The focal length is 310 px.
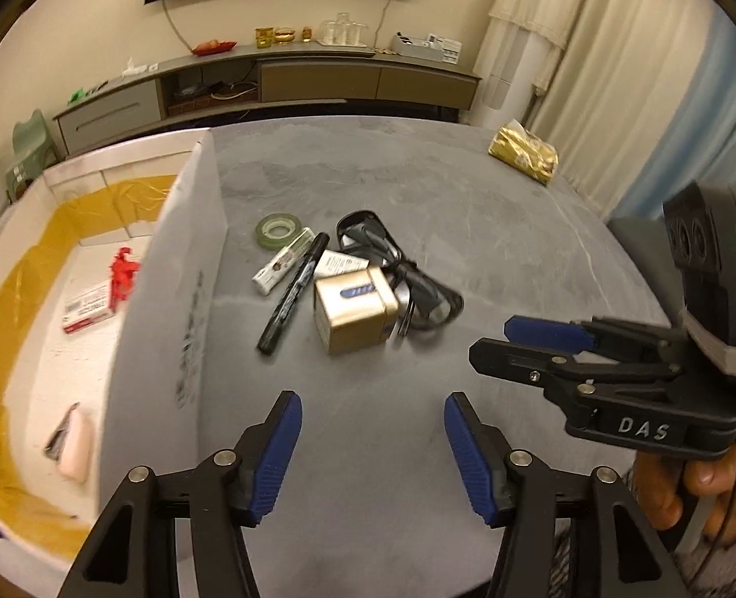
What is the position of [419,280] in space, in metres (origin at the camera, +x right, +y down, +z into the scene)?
(0.044, -0.016, 0.263)

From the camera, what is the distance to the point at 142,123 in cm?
101.5

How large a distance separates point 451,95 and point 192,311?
1757mm

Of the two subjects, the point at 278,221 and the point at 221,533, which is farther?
the point at 278,221

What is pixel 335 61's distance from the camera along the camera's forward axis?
1.123m

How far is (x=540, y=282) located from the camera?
1.091 feet

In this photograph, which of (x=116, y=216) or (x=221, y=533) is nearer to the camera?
(x=221, y=533)

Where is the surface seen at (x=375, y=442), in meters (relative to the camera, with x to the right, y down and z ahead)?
(0.005, 0.103, 0.206)

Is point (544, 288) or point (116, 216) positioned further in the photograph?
point (544, 288)

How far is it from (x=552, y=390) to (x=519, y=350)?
27 millimetres

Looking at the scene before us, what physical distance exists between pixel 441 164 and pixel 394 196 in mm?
141

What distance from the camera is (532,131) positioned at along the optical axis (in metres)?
1.549

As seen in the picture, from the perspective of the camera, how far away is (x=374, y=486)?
0.614 ft

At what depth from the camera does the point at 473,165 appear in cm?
47.7

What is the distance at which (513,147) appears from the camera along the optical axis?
479mm

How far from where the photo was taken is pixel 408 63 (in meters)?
1.215

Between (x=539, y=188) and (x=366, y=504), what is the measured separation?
0.561 meters

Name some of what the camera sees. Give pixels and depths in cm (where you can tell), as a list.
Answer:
- gold box [355, 311]: 21.2 cm
- container [41, 328]
